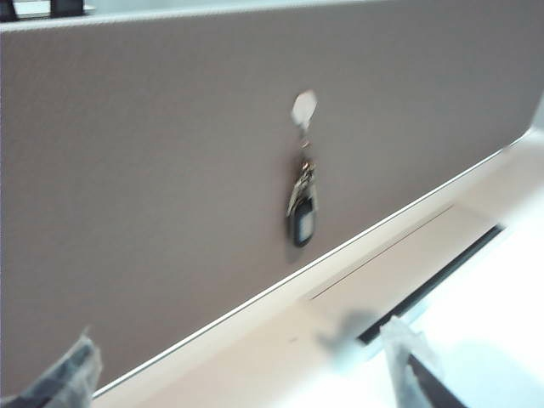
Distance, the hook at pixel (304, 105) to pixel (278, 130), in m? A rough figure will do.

0.04 m.

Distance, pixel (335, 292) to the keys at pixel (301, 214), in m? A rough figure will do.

0.13 m.

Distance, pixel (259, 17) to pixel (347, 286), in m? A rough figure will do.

0.35 m.

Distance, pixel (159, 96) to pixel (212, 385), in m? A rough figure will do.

0.29 m.

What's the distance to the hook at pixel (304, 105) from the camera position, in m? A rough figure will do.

0.39 m.

